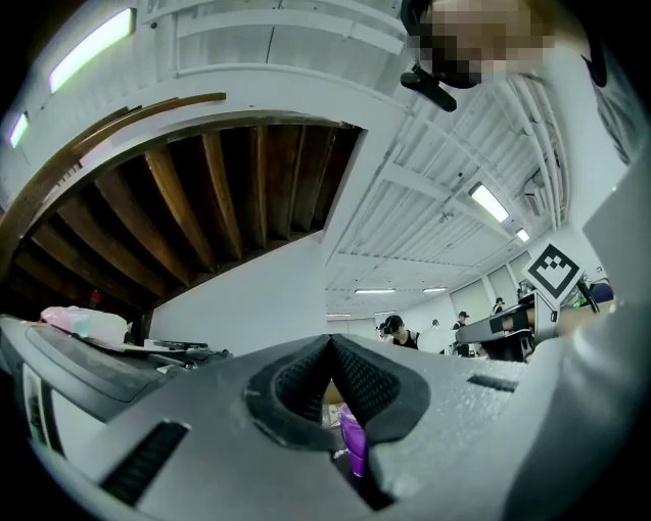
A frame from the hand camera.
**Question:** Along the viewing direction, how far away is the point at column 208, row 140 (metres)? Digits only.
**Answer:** 0.523

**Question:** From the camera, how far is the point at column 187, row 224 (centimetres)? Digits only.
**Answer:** 79.9

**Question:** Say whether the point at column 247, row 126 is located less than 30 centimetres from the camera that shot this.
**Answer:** nope

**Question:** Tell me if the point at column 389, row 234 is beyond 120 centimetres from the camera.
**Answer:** yep

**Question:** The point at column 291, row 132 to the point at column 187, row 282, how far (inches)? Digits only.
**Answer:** 59.3

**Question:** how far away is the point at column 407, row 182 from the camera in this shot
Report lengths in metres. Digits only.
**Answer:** 1.298

